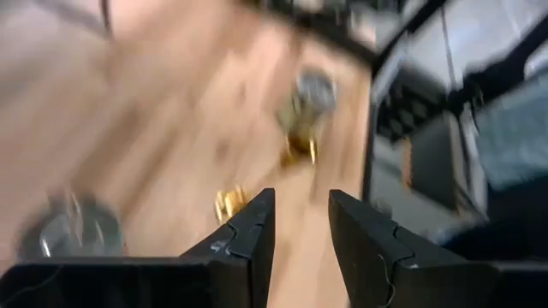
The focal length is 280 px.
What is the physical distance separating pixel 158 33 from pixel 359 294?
562mm

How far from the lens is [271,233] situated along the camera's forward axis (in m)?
0.09

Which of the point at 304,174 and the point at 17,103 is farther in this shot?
the point at 304,174

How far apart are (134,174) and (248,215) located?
0.34 metres

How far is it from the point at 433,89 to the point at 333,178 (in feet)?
1.78

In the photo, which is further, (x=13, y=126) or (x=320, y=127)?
(x=320, y=127)

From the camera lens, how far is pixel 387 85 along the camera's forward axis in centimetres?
70.0

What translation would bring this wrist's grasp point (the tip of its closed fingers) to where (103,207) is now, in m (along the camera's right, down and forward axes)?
(-0.171, 0.028, 0.145)

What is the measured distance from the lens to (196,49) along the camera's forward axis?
20.90 inches

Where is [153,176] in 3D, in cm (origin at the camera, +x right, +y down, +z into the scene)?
(-16.6, 2.8, 37.4)

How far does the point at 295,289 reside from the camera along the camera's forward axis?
38.3 centimetres

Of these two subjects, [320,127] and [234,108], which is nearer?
[234,108]

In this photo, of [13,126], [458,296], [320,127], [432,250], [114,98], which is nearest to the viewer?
[458,296]

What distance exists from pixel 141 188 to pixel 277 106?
29.5 centimetres

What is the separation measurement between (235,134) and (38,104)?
26.5cm

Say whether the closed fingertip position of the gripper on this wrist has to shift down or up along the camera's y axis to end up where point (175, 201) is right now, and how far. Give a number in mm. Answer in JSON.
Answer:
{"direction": "down", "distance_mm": 42}

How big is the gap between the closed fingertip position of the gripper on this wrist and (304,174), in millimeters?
375

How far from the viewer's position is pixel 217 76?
0.51 metres

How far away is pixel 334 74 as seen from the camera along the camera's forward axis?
684 millimetres

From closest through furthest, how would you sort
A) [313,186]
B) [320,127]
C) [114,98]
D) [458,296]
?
[458,296], [114,98], [313,186], [320,127]

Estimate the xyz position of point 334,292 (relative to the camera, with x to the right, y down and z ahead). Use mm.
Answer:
(85, 199, 405)

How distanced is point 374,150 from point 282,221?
0.30 m

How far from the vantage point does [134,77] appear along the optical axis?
44.4cm

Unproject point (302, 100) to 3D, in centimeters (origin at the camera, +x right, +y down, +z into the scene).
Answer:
(4.3, -9.1, 45.2)

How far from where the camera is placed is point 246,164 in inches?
17.39

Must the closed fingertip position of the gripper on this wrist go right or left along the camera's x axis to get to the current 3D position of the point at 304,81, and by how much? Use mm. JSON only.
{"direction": "right", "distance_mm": 37}

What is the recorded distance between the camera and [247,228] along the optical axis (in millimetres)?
72
